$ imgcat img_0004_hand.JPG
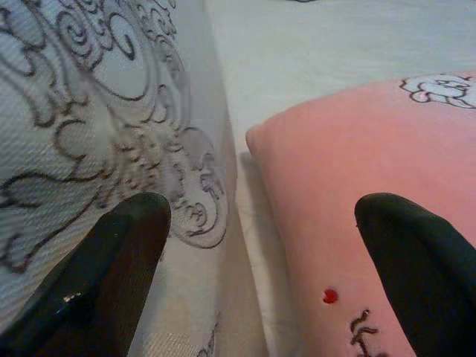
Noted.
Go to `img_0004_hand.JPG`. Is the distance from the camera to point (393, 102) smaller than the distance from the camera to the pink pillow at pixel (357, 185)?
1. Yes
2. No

2. No

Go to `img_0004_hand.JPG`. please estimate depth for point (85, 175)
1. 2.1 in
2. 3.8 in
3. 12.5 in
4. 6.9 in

2. 3.8 in

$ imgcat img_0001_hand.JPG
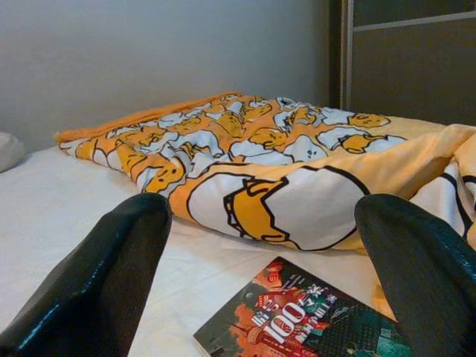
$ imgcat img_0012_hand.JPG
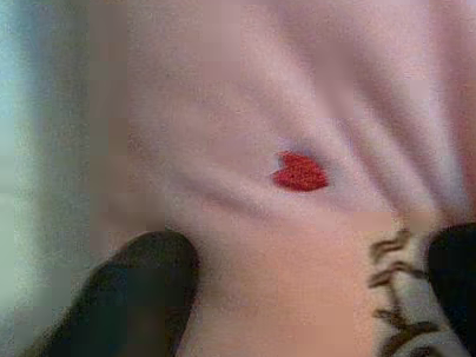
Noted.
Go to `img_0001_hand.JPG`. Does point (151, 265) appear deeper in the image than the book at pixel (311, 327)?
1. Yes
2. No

2. No

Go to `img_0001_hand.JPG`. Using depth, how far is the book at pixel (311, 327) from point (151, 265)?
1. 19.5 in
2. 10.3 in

2. 10.3 in

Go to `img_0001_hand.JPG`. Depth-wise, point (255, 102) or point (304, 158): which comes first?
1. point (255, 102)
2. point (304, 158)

2. point (304, 158)

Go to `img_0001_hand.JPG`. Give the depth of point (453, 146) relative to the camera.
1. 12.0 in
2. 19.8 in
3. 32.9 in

1. 12.0 in

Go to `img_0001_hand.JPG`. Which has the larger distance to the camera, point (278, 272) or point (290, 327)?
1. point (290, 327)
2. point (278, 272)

2. point (278, 272)

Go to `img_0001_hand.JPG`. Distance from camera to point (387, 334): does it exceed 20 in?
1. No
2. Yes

1. No

